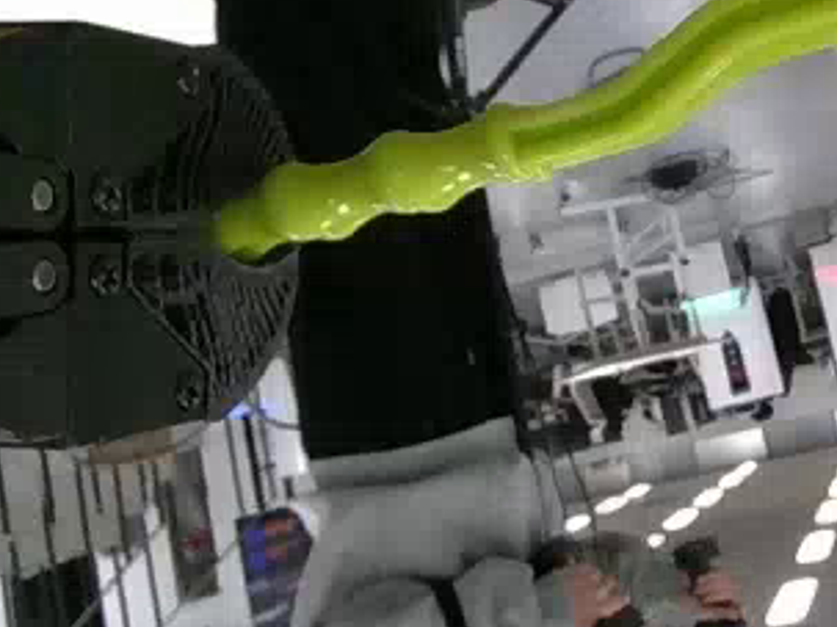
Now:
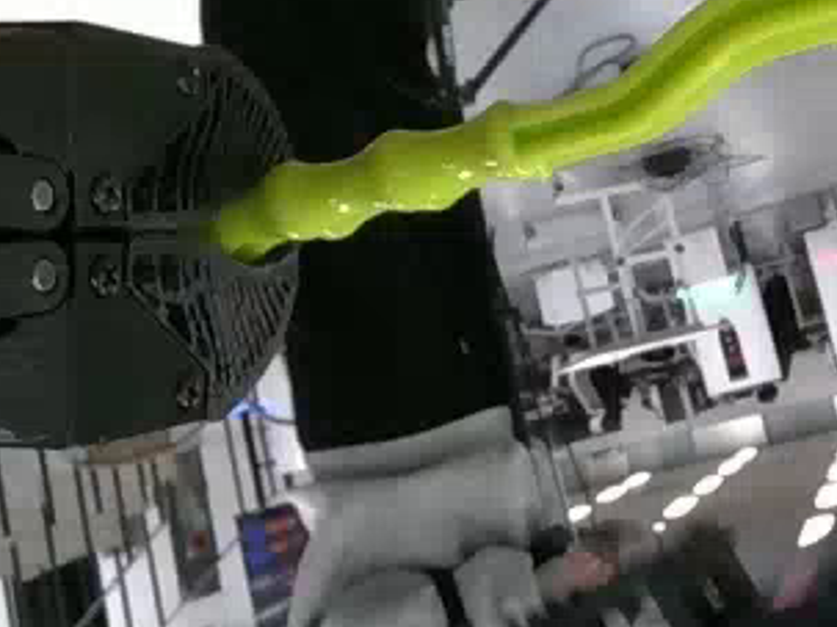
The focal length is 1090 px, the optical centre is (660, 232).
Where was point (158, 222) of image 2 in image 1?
on the gripper
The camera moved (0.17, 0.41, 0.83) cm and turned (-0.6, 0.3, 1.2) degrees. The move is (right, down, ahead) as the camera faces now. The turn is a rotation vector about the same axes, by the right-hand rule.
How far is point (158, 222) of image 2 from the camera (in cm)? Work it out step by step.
In image 1: it moves with the camera, so can't triangulate
Estimated depth: about 19.0 cm
